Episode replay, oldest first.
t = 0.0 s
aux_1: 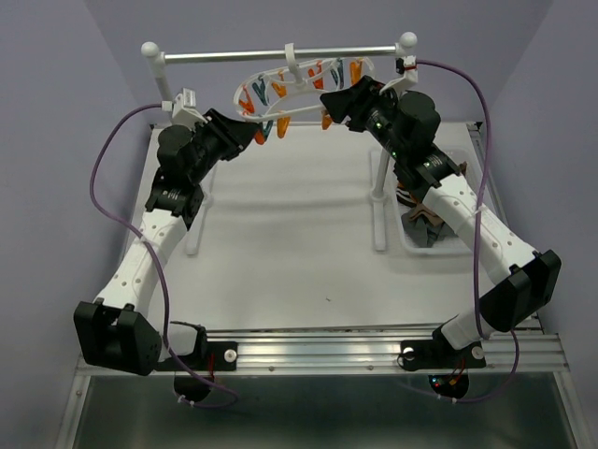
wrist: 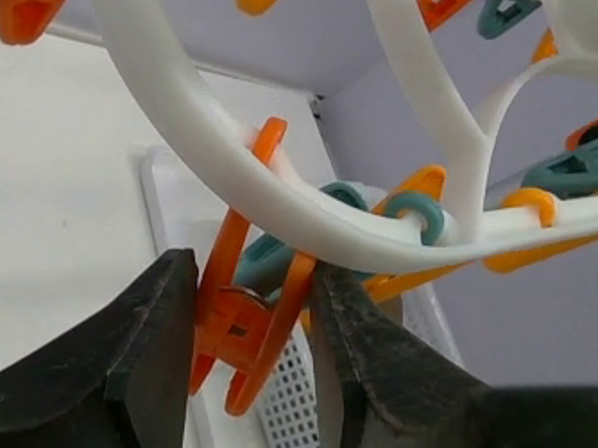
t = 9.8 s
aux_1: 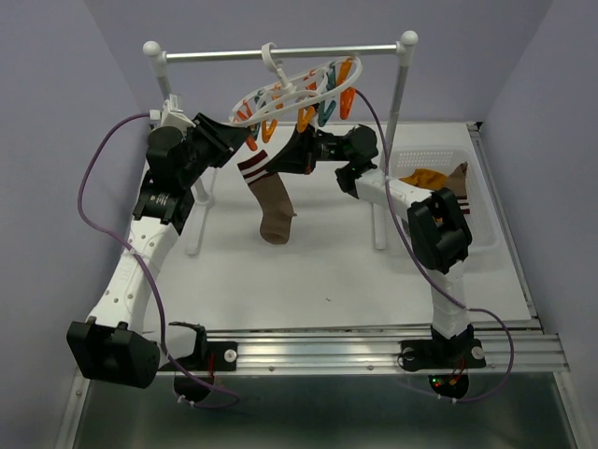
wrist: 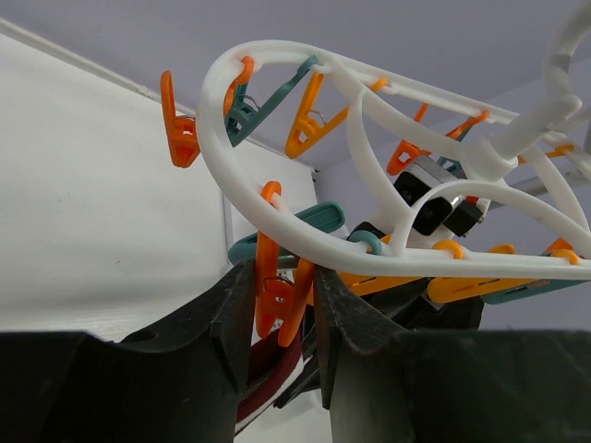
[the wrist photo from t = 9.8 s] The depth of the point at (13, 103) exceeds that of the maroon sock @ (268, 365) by ten inches.
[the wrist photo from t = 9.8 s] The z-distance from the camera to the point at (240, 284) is four inches.
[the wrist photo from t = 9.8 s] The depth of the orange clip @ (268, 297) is six inches.
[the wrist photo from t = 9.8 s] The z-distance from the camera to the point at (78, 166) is eighteen inches.
